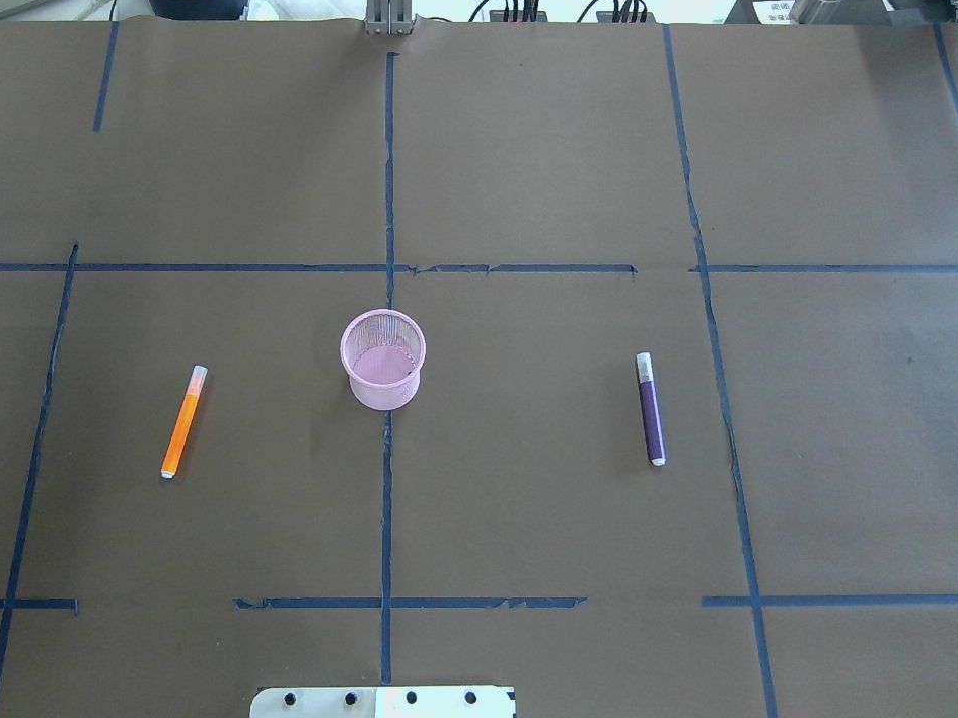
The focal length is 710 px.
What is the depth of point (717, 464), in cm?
81.4
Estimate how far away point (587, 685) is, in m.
0.732
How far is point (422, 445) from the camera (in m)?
0.820
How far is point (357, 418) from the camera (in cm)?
82.7
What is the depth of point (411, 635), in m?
0.744
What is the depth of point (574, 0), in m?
1.200
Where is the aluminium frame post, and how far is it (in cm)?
(388, 11), 99.0 cm
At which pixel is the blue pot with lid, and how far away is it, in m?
(181, 4), 1.099 m
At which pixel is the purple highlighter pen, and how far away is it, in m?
(652, 419), 0.824 m
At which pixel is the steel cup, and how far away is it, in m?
(808, 8), 1.077 m
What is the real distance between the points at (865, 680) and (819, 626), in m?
0.063
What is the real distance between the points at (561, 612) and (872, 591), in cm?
33.8
